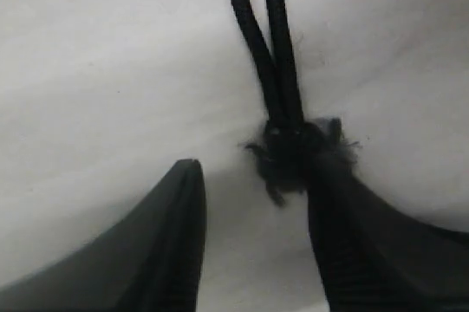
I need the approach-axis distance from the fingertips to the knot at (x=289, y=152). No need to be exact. 5 cm
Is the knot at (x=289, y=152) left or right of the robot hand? Right
